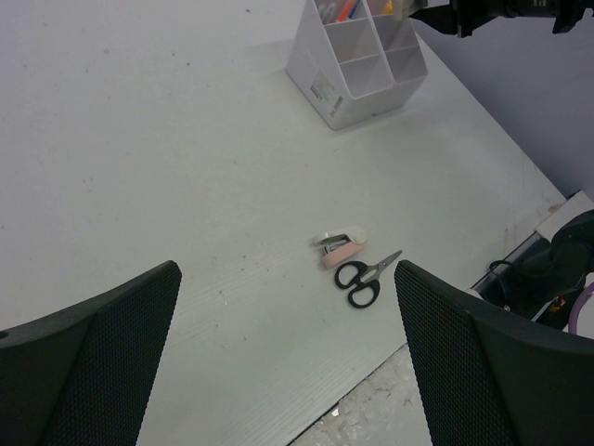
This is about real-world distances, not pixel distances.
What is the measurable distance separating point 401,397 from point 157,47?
0.569 m

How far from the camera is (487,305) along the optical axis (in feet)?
0.324

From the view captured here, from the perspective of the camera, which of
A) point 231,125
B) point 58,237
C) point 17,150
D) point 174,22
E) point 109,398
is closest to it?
point 109,398

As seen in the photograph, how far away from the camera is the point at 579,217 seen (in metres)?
0.459

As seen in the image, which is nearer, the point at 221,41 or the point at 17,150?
the point at 17,150

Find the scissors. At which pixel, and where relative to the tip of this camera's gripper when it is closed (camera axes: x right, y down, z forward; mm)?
[364,277], offset (86, 41, 310)

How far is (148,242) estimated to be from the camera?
39.2 cm

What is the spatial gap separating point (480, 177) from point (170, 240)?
20.54 inches

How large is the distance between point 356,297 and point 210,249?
0.605 ft

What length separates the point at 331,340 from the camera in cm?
40.8

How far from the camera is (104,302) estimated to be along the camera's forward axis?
0.100 metres

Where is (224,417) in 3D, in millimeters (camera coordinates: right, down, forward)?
(-74, 181, 339)

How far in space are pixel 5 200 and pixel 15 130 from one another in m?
0.091

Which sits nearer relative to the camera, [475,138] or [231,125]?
[231,125]

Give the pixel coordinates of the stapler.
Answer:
(342, 245)

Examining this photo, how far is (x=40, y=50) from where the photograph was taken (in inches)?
18.07

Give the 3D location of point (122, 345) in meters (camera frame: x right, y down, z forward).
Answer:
(-0.052, 0.034, 0.103)

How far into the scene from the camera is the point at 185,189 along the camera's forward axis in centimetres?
43.6

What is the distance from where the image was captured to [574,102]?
652mm
